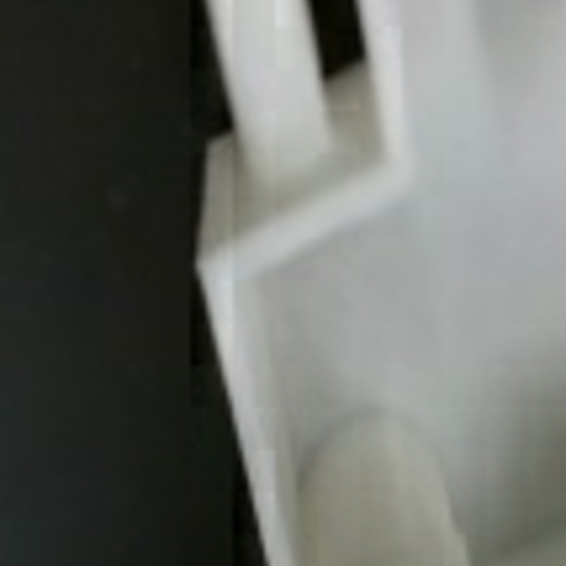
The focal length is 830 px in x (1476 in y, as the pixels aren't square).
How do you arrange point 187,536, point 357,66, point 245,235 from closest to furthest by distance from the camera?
point 245,235, point 357,66, point 187,536

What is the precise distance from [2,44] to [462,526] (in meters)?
0.104

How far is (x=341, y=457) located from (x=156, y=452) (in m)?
0.038

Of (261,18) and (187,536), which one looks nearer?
(261,18)

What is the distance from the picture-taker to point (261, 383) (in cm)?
14.9

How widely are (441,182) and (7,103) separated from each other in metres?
0.079

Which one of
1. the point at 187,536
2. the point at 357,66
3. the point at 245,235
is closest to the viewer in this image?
the point at 245,235

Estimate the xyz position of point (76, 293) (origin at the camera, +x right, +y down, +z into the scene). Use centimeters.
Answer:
(-3.9, 0.1, 16.5)

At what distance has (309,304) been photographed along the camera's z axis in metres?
0.163

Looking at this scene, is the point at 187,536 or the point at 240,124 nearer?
the point at 240,124

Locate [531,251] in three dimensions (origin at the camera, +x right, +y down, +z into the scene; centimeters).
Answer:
(4.9, -0.4, 16.1)

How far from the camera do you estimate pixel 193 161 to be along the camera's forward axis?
158mm

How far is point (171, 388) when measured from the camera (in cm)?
17.0

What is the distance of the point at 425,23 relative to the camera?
0.492ft

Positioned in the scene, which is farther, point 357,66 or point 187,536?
point 187,536

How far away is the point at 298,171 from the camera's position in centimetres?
13.7

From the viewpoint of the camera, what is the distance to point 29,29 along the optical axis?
0.153 m

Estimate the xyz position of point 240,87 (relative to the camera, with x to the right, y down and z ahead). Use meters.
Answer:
(-0.007, -0.018, 0.137)

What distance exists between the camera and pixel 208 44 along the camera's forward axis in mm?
153

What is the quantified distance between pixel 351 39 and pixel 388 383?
41 mm

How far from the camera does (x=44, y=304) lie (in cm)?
16.5

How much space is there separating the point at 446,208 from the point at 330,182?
0.118 feet

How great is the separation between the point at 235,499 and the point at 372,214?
0.152 feet
